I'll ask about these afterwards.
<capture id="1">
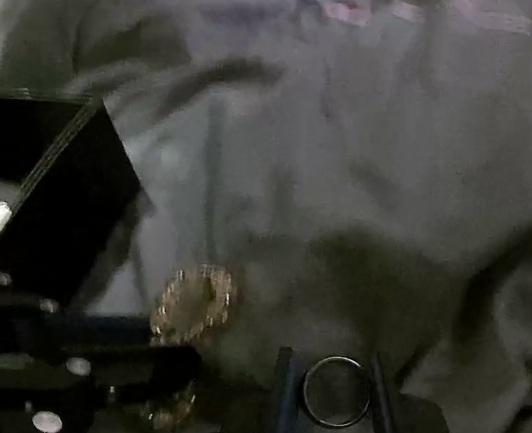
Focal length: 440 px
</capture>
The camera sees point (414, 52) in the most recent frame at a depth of 25.3 cm.
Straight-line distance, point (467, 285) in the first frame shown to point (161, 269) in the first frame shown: 12.8 cm.
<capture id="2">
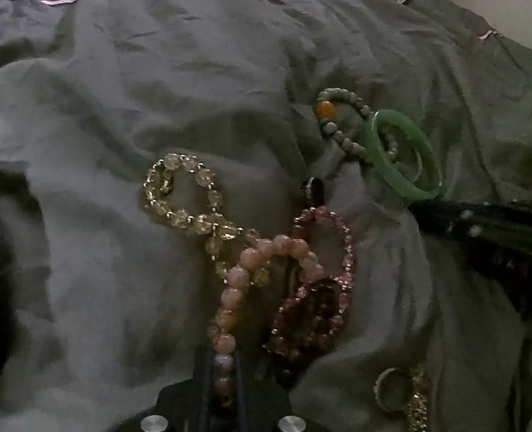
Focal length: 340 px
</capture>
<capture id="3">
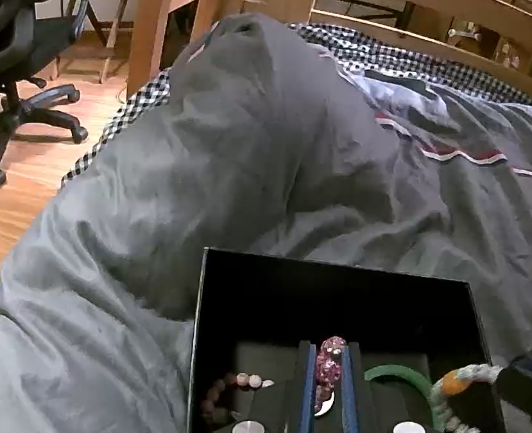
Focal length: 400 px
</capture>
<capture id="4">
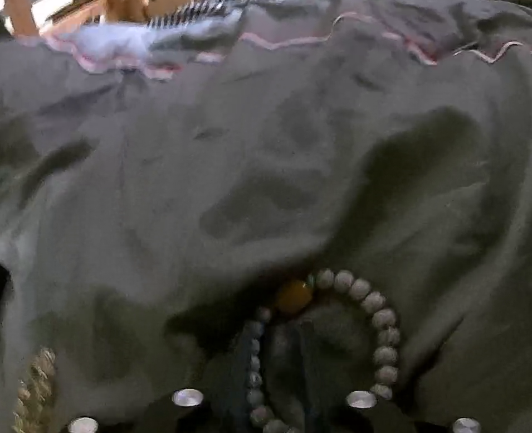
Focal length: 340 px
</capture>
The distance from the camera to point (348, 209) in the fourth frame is 13.4 cm.
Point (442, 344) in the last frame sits 10.3 cm from the camera.
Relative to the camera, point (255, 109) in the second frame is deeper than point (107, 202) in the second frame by 3.4 cm.
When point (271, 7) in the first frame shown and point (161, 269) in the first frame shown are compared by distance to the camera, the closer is point (161, 269) in the first frame shown.
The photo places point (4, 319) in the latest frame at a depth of 15.9 cm.
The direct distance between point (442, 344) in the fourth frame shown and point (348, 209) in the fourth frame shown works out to 6.3 cm.
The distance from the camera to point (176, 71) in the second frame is 17.7 cm.
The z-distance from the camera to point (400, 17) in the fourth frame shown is 27.0 cm.
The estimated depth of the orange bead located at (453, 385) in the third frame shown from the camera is 16.7 cm.
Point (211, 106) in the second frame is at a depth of 16.3 cm.
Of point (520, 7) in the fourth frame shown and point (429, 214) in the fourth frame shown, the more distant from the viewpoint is point (520, 7) in the fourth frame shown.
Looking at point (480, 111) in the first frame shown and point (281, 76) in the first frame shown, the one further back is point (281, 76) in the first frame shown.
